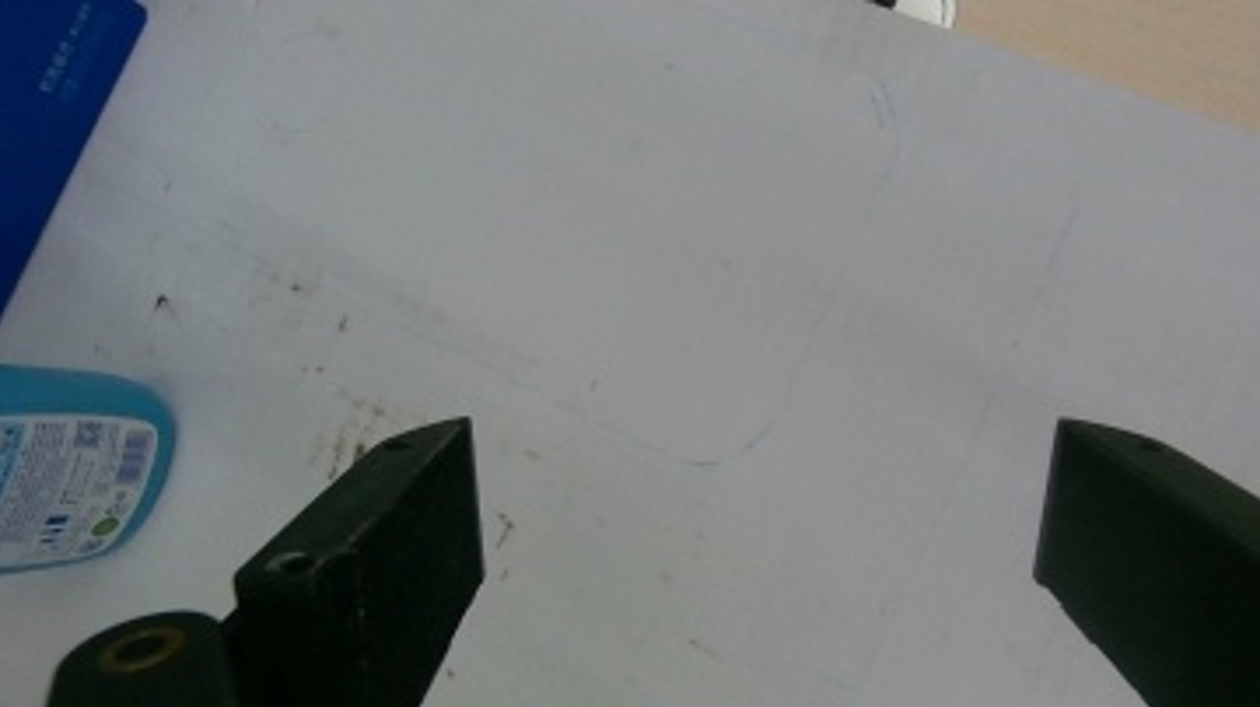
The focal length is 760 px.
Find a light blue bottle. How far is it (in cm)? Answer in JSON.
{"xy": [57, 432], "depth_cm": 30.7}
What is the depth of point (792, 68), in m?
0.319
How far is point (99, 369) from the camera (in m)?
0.376
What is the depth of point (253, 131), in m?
0.369
